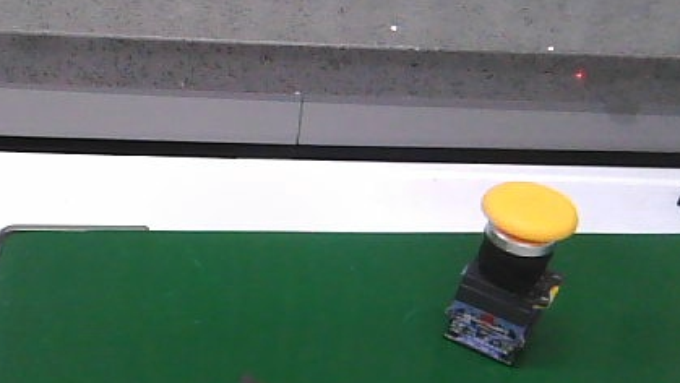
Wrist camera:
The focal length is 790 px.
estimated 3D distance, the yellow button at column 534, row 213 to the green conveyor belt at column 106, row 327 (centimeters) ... 19.2
